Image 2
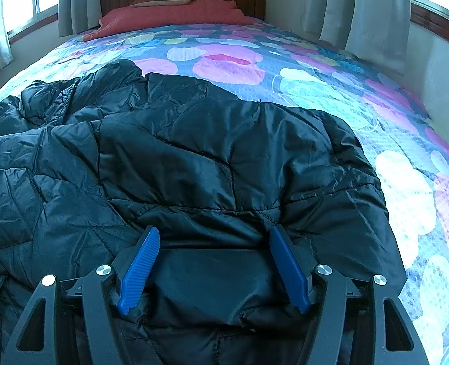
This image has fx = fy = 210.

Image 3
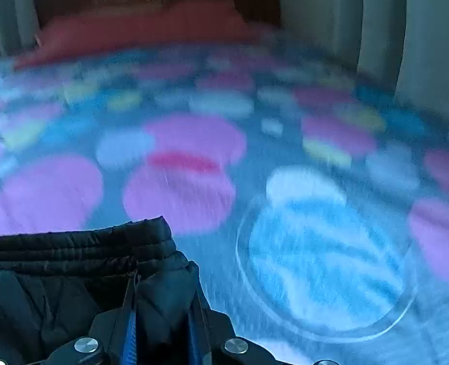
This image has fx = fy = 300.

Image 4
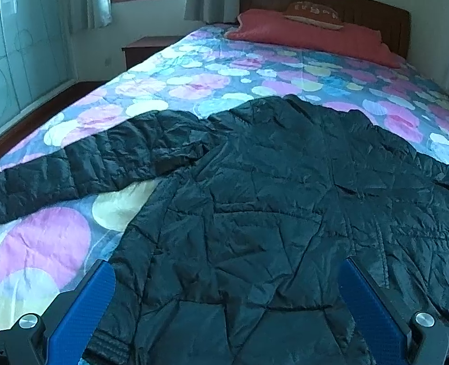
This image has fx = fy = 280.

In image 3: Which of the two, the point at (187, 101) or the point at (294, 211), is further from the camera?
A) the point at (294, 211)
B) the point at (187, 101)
B
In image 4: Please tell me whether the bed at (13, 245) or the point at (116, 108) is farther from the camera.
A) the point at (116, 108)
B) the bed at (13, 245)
A
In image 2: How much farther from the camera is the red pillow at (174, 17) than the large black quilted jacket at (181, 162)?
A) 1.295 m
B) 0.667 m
B
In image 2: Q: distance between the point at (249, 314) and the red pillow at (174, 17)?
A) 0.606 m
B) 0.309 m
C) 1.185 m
C
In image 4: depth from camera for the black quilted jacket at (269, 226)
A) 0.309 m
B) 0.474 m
A
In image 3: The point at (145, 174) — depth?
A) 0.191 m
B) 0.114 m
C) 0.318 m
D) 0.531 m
C
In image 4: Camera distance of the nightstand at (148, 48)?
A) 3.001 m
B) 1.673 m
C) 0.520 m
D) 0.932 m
B
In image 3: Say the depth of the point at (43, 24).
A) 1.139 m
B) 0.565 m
A
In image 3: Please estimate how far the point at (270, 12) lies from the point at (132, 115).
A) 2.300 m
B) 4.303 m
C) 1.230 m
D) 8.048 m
C
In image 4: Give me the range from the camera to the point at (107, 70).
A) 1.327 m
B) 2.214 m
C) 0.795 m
B
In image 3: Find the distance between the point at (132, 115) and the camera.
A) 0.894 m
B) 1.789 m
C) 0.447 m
C
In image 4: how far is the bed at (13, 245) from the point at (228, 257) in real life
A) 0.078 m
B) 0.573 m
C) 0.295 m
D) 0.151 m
C
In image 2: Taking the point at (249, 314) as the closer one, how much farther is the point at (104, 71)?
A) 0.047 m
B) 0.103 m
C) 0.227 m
B
